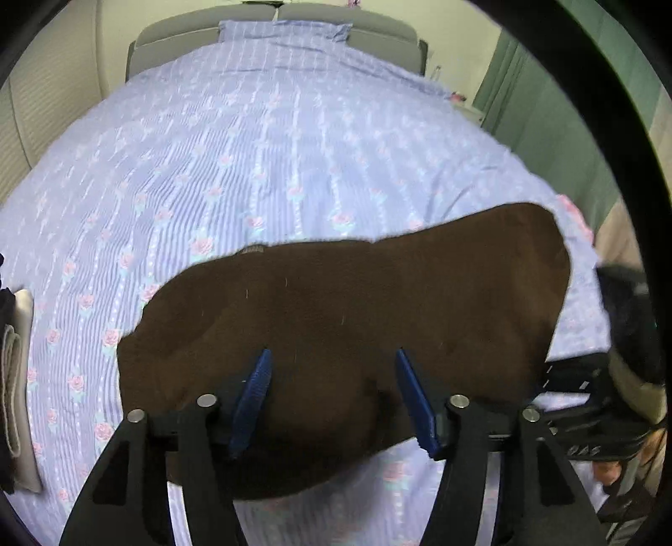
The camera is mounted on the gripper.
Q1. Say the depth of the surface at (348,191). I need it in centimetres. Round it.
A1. 31 cm

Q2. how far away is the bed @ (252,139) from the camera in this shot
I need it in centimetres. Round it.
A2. 35 cm

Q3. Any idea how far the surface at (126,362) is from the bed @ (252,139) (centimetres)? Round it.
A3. 36 cm

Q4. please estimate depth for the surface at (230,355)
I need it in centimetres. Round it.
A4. 13 cm

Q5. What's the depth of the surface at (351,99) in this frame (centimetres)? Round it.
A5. 54 cm

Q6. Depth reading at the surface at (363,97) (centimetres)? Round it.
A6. 58 cm

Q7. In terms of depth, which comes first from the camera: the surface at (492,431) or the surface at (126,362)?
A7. the surface at (492,431)

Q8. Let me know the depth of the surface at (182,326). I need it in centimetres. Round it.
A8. 14 cm

